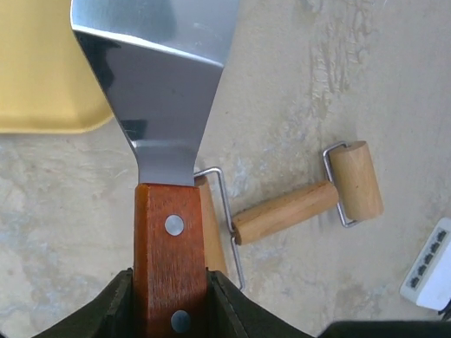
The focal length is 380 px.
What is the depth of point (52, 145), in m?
0.229
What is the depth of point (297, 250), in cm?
34.6
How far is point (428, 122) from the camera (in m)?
0.359
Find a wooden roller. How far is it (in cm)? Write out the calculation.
Position in the image: (306, 202)
Edge pixels: (251, 208), (375, 177)
Apparent size = √((375 - 251)² + (208 - 177)²) = 128 px
True size ≈ 10.5 cm
Depth = focal length × true size / apparent size = 380 × 10.5 / 128 = 31.2 cm
